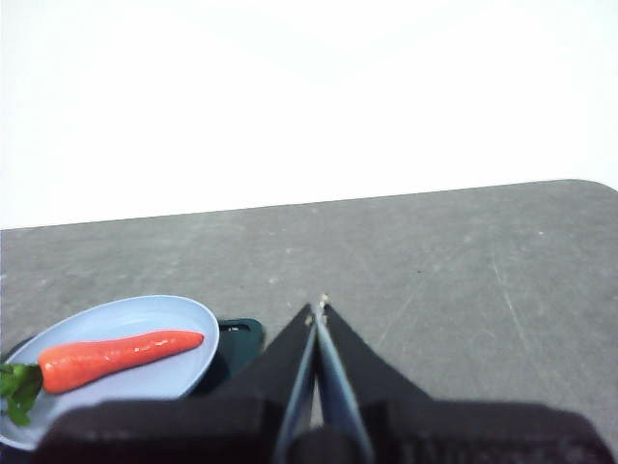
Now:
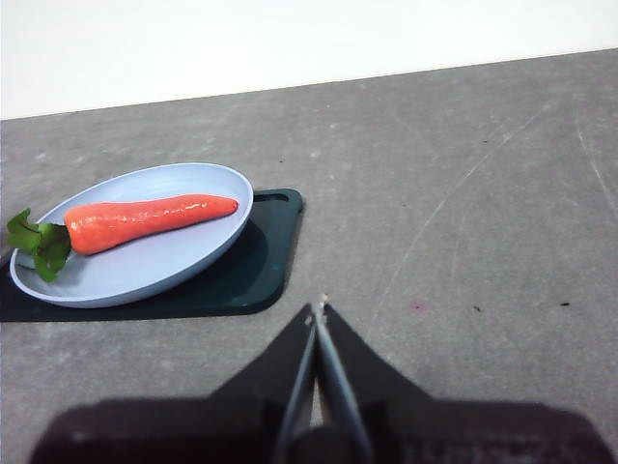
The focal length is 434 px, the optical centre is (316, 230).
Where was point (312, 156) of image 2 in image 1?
[270, 282]
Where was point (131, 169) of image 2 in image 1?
[96, 294]
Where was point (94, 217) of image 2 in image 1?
[67, 358]
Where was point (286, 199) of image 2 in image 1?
[248, 330]
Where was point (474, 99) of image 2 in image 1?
[409, 228]
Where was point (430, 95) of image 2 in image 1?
[372, 222]
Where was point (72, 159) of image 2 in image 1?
[35, 282]
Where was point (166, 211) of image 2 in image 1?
[136, 348]
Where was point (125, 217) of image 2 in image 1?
[97, 357]
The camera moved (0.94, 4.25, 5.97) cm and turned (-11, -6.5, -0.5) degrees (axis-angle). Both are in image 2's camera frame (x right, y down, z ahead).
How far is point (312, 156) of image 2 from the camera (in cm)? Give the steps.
In image 1: (270, 282)
Lens distortion: small
With the camera's turn undone = (270, 282) rotated by (11, 6.5, 0.5) degrees = (320, 198)
Disparity in y = 198 − 156 = 42 px
Pixels from centre = 198 − 230 = -32 px
Depth = (focal length × move down − pixels from centre × move ahead) ÷ disparity = (434 × 4.25 − (-32) × 5.97) ÷ 42 = (1844.5 − (-191.04)) ÷ 42 = 2035.54 ÷ 42 = 48.5 cm
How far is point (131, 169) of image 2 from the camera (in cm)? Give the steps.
In image 1: (96, 294)
Lens distortion: small
With the camera's turn undone = (96, 294) rotated by (11, 6.5, 0.5) degrees = (156, 207)
Disparity in y = 207 − 169 = 38 px
Pixels from centre = 207 − 230 = -23 px
Depth = (focal length × move down − pixels from centre × move ahead) ÷ disparity = (434 × 4.25 − (-23) × 5.97) ÷ 38 = (1844.5 − (-137.31)) ÷ 38 = 1981.81 ÷ 38 = 52.2 cm
